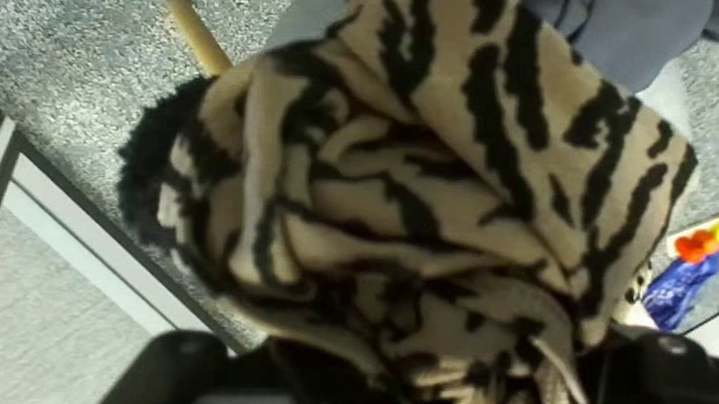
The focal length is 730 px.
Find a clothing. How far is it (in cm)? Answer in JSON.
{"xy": [421, 189], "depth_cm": 11.3}
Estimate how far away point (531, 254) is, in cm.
11.2
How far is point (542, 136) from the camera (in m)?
0.117
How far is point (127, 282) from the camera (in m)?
1.343
